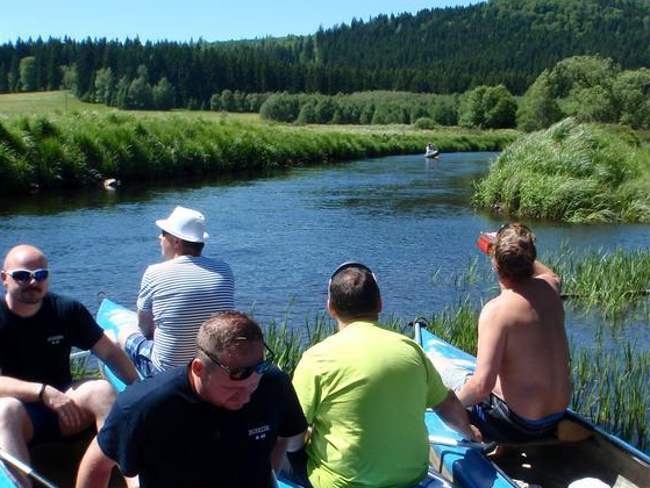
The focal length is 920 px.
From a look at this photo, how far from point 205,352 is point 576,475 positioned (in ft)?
11.8

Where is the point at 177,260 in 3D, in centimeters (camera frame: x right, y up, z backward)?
(-115, -14, -731)

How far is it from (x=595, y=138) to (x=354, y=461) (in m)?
25.7

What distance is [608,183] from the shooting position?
27.5 meters

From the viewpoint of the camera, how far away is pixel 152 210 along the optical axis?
85.7 feet

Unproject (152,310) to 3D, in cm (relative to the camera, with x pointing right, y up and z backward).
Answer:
(-134, -53, -729)

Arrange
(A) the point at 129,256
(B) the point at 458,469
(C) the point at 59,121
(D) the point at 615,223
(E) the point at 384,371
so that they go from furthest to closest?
(C) the point at 59,121
(D) the point at 615,223
(A) the point at 129,256
(B) the point at 458,469
(E) the point at 384,371

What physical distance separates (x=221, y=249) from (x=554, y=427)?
1489cm

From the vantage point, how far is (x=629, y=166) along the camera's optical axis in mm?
28566

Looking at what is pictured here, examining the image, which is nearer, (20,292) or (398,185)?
(20,292)

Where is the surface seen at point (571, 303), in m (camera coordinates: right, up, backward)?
(3.73, -0.90, -13.67)

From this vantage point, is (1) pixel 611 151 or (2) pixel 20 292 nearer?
(2) pixel 20 292

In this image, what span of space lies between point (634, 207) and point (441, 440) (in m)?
21.9

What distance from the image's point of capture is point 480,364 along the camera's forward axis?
6002 mm

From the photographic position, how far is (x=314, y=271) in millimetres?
17612

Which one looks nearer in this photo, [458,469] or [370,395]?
[370,395]

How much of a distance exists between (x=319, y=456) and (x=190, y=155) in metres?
34.1

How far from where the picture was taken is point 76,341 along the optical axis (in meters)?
6.78

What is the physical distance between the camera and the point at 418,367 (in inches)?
204

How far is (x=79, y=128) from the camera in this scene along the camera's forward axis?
33.3 metres

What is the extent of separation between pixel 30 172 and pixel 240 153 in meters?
15.2

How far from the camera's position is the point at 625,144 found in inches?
1208

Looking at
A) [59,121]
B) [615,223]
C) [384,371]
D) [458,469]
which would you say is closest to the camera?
[384,371]
